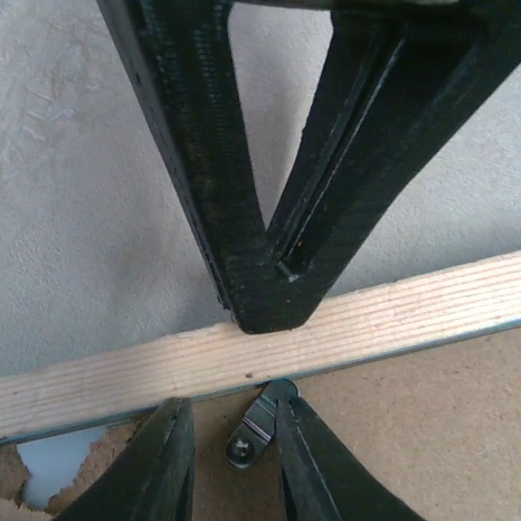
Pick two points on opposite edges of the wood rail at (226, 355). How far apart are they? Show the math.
Physical size ≈ 1.4 cm
Edges: (219, 323), (235, 388)
Size in pixels = √((235 - 219)² + (388 - 323)²) = 67 px
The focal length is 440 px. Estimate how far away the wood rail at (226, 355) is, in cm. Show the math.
Distance from the camera = focal length · physical size / size in pixels = 440 · 1.4 / 67 = 9.2 cm
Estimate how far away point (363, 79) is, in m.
0.071
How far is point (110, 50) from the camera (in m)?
0.146
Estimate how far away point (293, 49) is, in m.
0.136
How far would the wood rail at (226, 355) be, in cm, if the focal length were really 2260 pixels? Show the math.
Distance from the camera = focal length · physical size / size in pixels = 2260 · 1.4 / 67 = 47.2 cm
